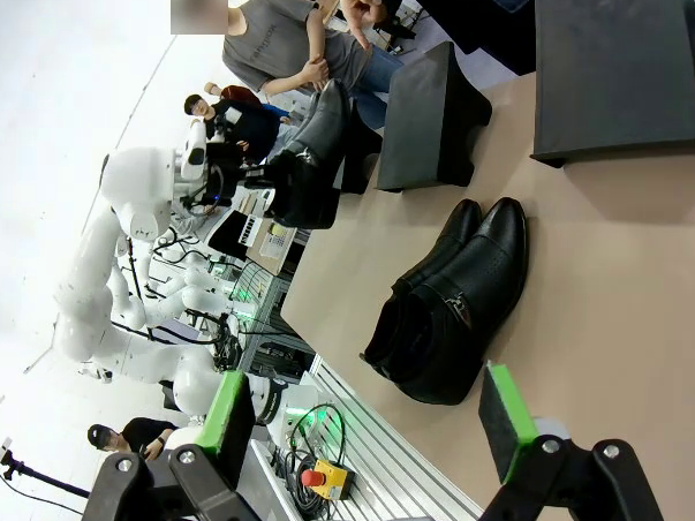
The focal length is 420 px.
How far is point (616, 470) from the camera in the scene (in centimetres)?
7.5

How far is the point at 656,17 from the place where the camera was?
0.890ft

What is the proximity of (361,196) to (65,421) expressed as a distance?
10.389ft

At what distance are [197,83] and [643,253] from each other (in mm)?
3604

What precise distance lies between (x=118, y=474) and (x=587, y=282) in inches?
16.76

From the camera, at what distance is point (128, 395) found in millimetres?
3301

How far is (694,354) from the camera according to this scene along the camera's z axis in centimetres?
25.0

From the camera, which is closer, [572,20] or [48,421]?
[572,20]

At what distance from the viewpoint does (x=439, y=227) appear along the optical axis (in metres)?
0.673

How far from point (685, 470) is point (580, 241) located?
0.266 meters

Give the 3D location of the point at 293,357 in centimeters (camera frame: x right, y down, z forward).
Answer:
(-34.5, 61.7, 258.5)

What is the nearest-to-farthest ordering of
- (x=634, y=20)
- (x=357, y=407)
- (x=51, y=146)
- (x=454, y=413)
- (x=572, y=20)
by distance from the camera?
(x=634, y=20)
(x=572, y=20)
(x=454, y=413)
(x=357, y=407)
(x=51, y=146)

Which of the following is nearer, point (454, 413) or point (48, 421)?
point (454, 413)

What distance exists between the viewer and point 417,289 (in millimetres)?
477

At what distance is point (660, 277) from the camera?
30.3 cm

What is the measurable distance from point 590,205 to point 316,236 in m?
0.908

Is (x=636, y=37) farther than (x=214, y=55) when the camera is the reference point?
No

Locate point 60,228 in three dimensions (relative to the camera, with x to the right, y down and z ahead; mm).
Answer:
(-2443, -276, 2960)

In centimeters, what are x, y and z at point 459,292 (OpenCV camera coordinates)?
(12.5, 3.5, 45.6)

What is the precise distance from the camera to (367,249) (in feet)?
2.930

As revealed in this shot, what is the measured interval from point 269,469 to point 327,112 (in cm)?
95.1

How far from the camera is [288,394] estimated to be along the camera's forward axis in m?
1.099

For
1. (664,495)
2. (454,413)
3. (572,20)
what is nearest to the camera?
(664,495)
